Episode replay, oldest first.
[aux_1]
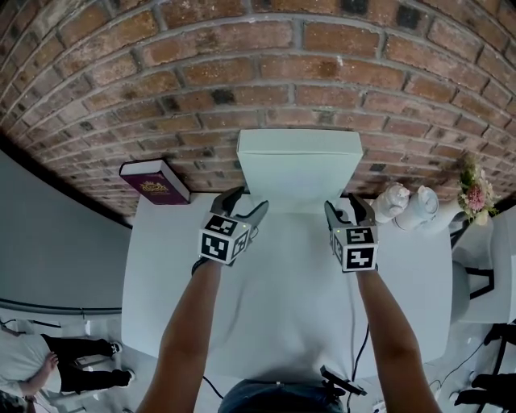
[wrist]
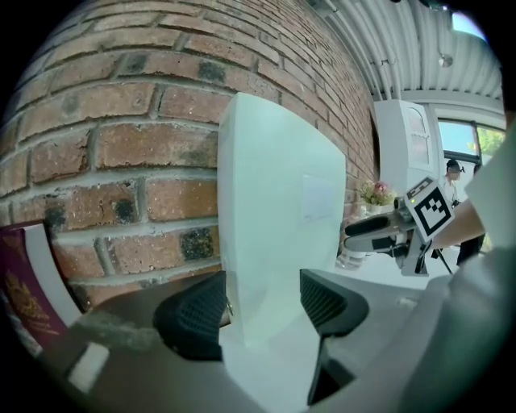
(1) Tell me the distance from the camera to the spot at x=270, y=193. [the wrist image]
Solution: 12.2 cm
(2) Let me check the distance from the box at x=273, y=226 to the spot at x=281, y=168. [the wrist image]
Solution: 5.5 cm
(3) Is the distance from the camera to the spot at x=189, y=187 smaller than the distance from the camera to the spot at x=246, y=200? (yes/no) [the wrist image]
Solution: no
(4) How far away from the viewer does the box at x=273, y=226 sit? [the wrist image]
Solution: 11.0 cm
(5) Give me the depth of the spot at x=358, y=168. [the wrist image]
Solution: 48.7 cm
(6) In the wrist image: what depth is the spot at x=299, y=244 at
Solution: 14.8 cm
